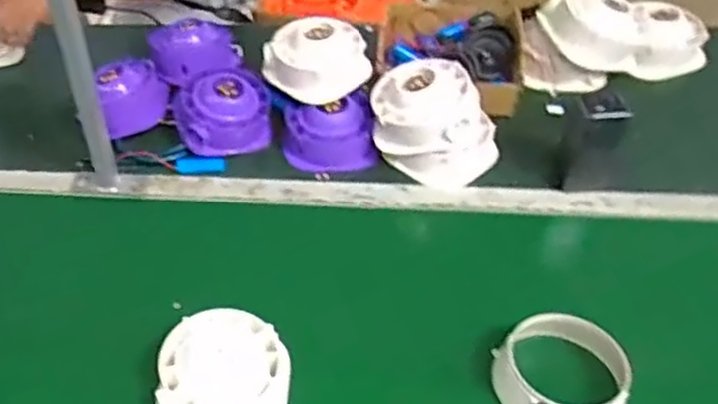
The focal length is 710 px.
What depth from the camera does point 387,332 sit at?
1.16m

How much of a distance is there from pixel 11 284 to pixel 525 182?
2.686 ft

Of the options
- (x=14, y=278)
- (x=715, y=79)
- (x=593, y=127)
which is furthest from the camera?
(x=715, y=79)

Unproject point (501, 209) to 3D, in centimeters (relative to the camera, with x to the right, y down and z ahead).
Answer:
(18.0, 1.0, 97.4)

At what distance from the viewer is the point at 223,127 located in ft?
3.15

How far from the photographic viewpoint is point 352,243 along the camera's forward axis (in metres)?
1.14

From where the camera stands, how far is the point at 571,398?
0.81 m

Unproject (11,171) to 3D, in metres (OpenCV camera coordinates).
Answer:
(-0.511, -0.046, 0.969)

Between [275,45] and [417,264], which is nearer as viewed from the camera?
[275,45]

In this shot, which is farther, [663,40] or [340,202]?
[663,40]

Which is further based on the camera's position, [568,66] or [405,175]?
[568,66]

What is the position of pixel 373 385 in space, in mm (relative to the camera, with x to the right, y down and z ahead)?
(19, 303, 1190)

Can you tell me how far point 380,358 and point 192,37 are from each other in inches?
23.48

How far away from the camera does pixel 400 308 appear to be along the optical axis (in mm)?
1138

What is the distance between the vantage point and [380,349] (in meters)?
1.17

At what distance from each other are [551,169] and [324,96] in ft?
1.03

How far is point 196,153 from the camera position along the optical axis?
96.3 centimetres

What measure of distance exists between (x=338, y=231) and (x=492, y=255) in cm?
24.7

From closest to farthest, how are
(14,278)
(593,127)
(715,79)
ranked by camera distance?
(593,127)
(14,278)
(715,79)

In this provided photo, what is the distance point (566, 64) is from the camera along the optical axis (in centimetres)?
111.2

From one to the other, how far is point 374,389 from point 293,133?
470 mm

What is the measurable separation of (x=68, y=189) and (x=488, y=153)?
58.7 centimetres

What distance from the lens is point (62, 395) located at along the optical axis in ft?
3.73
